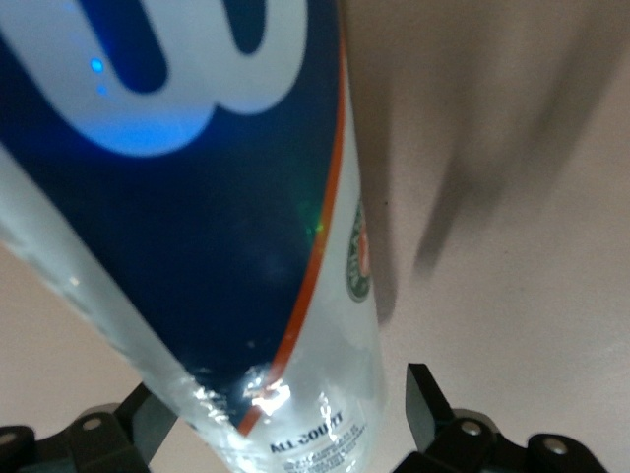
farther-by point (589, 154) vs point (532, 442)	2.4 centimeters
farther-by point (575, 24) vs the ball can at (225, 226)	2.6 centimeters
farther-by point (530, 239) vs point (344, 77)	5.7 centimeters
